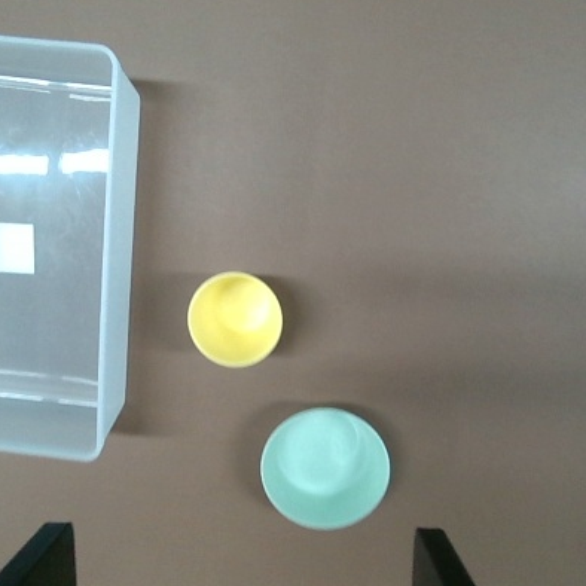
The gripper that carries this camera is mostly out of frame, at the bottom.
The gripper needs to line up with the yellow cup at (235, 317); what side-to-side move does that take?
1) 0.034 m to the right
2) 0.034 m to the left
2) 0.034 m to the left
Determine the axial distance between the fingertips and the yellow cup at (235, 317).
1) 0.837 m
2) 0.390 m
2) 0.390 m
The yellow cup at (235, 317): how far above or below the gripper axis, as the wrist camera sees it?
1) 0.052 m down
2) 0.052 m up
2) 0.052 m up
